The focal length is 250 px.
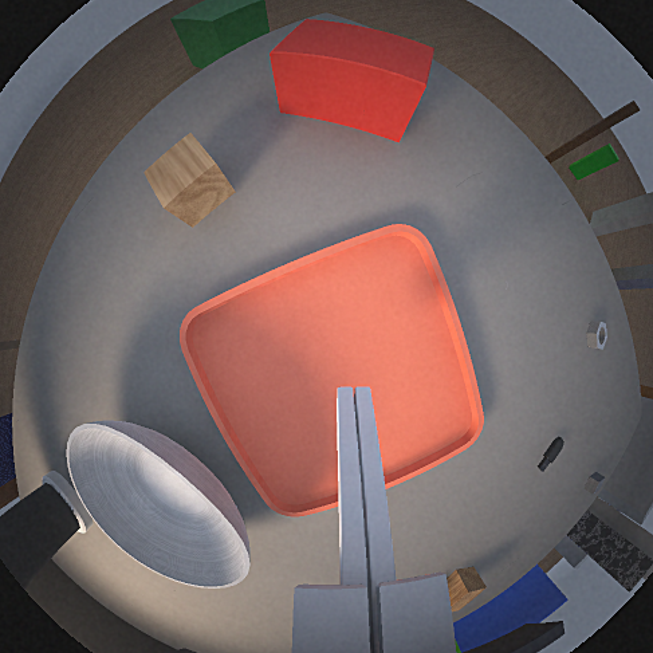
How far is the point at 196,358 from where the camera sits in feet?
0.445

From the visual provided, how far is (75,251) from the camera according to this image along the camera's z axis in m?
0.134

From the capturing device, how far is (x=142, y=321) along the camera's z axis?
0.140 meters

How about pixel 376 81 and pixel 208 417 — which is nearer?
pixel 376 81

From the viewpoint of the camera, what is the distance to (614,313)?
0.494 ft

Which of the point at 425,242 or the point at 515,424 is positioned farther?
the point at 515,424

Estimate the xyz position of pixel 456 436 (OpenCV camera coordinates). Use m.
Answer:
(0.089, 0.076, 0.146)

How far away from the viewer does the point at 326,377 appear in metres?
0.141

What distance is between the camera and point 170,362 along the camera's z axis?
142 millimetres

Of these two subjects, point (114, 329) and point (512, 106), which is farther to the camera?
point (512, 106)

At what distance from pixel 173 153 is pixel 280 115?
0.083 m

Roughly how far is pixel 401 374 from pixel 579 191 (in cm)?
219.7

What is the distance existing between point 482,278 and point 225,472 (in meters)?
0.220

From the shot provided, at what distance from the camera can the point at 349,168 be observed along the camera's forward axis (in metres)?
0.138

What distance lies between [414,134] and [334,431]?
21.1 centimetres

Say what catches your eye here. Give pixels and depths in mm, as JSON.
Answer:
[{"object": "tray", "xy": [325, 345], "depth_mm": 140}, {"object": "cube", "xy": [188, 181], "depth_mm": 102}, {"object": "block", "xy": [350, 75], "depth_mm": 88}, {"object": "plug", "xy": [551, 453], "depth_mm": 146}, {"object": "bowl", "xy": [158, 503], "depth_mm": 142}, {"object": "nut", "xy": [594, 334], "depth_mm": 139}]

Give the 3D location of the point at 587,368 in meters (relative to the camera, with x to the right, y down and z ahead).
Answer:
(0.261, 0.042, 0.152)

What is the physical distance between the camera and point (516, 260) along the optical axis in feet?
0.473
